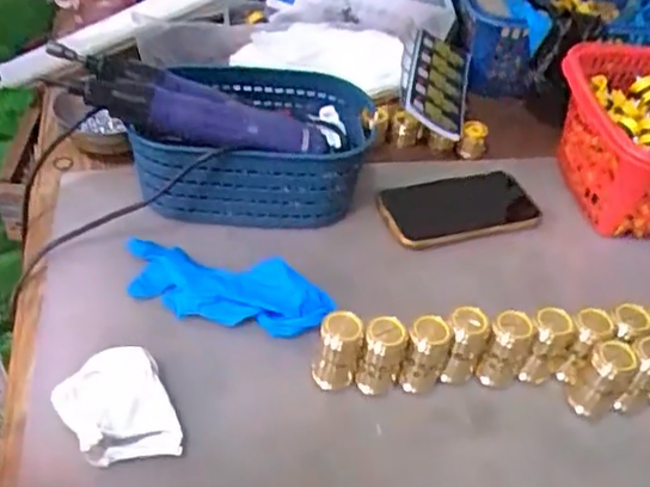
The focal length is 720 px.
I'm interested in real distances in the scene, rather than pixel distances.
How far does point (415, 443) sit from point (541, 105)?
50.1cm

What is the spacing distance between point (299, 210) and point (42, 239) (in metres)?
0.23

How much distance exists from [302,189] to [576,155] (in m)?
0.28

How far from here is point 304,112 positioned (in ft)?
2.37

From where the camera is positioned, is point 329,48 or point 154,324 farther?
point 329,48

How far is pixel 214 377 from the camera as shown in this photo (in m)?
0.54

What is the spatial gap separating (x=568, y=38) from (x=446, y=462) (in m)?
0.46

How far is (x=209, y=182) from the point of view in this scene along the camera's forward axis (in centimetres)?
62.0

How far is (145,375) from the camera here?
1.625 ft

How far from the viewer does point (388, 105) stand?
0.75 meters

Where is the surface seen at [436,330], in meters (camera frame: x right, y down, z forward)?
(0.082, 0.064, 0.534)

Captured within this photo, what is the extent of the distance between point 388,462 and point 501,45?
1.625 feet

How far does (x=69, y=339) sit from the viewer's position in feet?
1.83

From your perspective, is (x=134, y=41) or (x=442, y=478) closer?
(x=442, y=478)

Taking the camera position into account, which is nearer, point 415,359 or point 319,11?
point 415,359

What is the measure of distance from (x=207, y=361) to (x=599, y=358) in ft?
0.95

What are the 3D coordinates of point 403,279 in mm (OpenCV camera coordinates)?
(73, 34, 676)

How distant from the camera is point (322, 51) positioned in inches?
28.37

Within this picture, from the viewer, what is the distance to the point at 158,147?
1.942 feet

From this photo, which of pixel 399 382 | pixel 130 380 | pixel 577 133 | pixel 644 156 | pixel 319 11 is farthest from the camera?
pixel 319 11

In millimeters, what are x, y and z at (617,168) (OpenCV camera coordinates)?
(260, -67, 654)

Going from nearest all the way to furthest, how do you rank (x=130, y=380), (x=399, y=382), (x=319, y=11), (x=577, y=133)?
(x=130, y=380) → (x=399, y=382) → (x=577, y=133) → (x=319, y=11)

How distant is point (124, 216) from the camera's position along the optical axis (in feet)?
2.03
